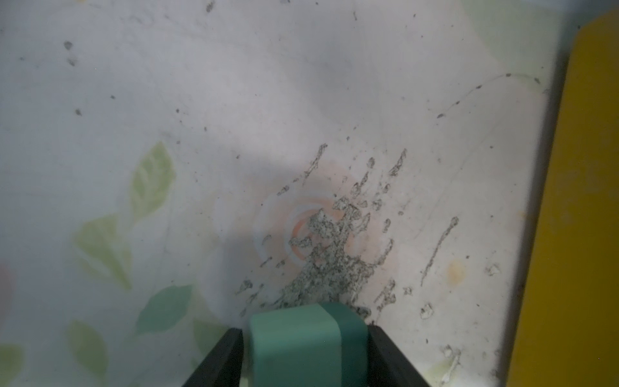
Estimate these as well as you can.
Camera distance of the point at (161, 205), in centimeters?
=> 9.5 cm
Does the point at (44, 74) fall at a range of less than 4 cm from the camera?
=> no
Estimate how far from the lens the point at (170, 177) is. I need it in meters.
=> 0.096 m
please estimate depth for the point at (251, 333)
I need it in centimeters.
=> 8.1 cm
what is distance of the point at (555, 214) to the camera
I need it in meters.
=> 0.116 m
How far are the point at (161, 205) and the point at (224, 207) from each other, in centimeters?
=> 2.6 cm
